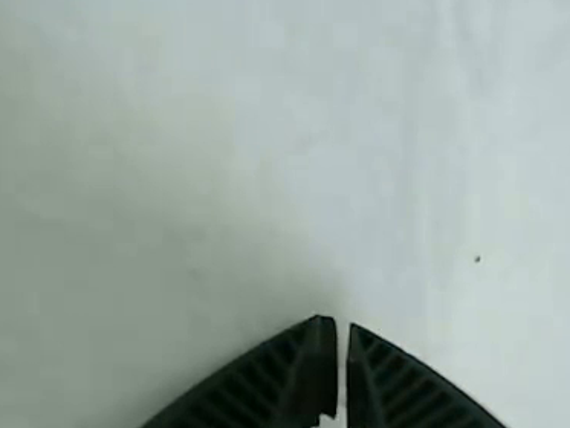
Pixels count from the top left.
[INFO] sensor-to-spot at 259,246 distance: 0.13 m.
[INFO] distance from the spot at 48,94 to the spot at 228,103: 0.03 m.
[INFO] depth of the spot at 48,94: 0.12 m.
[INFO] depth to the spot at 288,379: 0.11 m.
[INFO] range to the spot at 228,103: 0.12 m.
